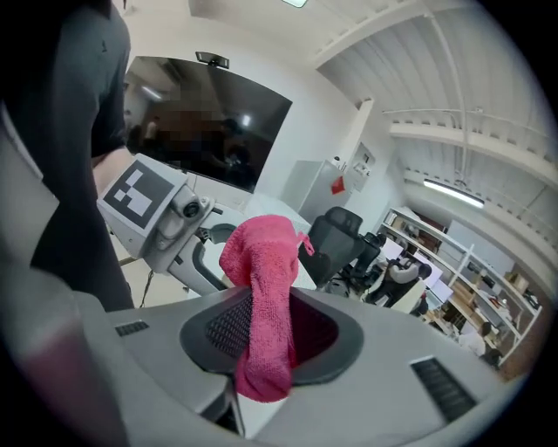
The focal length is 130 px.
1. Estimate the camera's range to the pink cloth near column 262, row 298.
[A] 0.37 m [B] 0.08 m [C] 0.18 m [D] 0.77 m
B
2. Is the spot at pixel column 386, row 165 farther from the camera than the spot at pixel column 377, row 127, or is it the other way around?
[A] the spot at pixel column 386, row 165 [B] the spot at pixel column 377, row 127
A
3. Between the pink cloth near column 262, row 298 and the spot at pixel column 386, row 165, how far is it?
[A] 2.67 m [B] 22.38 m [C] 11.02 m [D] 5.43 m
A
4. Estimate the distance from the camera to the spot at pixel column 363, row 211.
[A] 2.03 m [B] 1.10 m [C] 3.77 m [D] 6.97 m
A
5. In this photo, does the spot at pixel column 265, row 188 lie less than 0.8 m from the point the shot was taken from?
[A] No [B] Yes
A
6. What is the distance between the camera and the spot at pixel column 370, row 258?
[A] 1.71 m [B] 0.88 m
A
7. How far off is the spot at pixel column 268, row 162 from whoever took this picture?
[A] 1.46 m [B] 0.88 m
A
